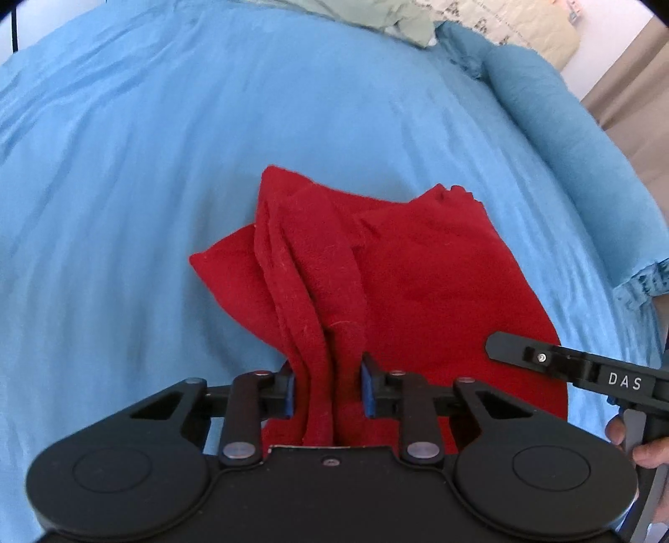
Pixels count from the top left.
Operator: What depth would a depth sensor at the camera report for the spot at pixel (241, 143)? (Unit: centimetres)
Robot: The distance from the camera to the spot at pixel (241, 143) comes out to 26.3 cm.
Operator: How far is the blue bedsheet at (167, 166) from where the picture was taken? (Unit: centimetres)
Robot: The blue bedsheet at (167, 166) sits 21.9 cm from the camera.
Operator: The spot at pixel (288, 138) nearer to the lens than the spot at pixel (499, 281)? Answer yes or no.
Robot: no
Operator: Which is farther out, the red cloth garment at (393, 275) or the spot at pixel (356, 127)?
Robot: Measured from the camera, the farther of the red cloth garment at (393, 275) and the spot at pixel (356, 127) is the spot at pixel (356, 127).
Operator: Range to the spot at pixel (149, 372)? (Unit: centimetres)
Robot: Judging by eye, the spot at pixel (149, 372) is 15.5 cm from the camera.
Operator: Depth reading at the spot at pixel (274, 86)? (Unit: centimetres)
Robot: In camera coordinates, the spot at pixel (274, 86) has a depth of 33.4 cm.
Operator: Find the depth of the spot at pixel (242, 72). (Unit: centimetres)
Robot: From the lens, the spot at pixel (242, 72) is about 32.7 cm away.
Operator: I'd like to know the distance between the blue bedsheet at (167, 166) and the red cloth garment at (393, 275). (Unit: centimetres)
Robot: The red cloth garment at (393, 275) lies at a distance from the blue bedsheet at (167, 166) of about 20.1 cm.
